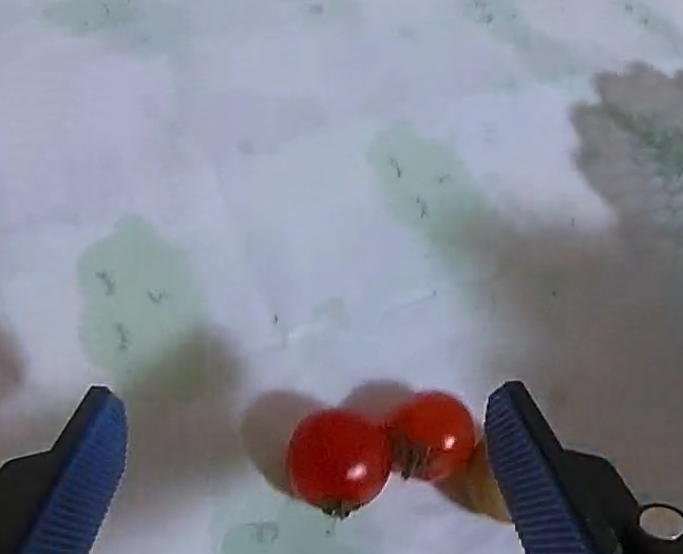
what depth is the surface at x=343, y=266 at Answer: 230 mm
Camera-to-surface at x=600, y=63 range? Answer: 345 mm
Depth of the surface at x=221, y=428 from the viewer? Answer: 187 mm
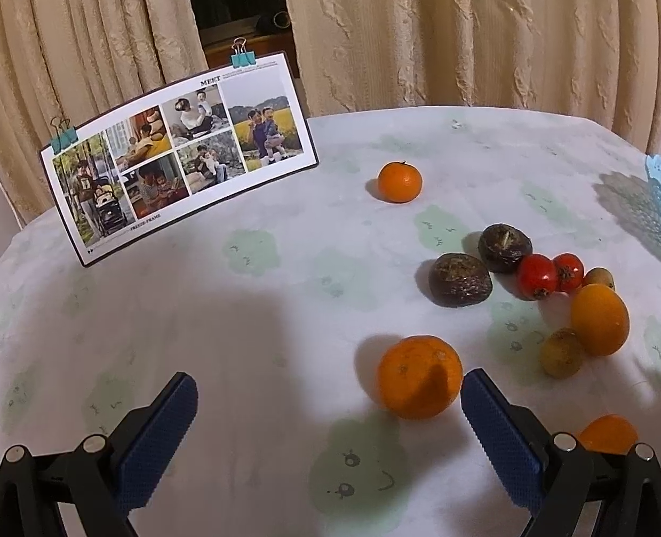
what depth is the surface at x=88, y=402 at Answer: 162 mm
Camera-to-surface at x=169, y=352 range? Answer: 190 mm
Depth of the surface at x=433, y=199 from the viewer? Answer: 285 mm
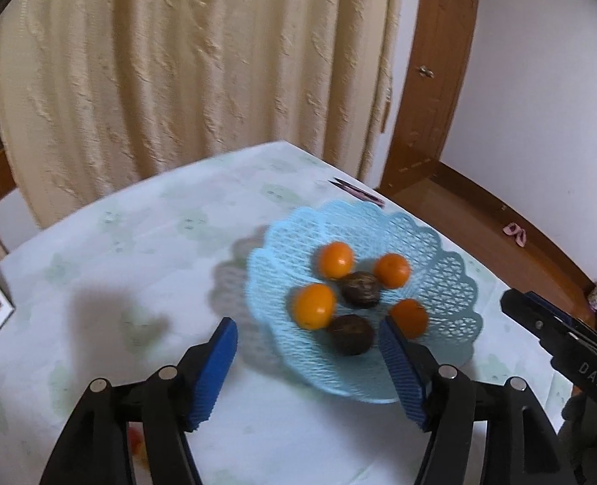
what depth is the surface at x=285, y=445 at Answer: 152 mm
Camera-to-surface at x=256, y=418 range? Answer: 167 mm
Depth of the surface at x=407, y=252 from the viewer? Answer: 277 mm
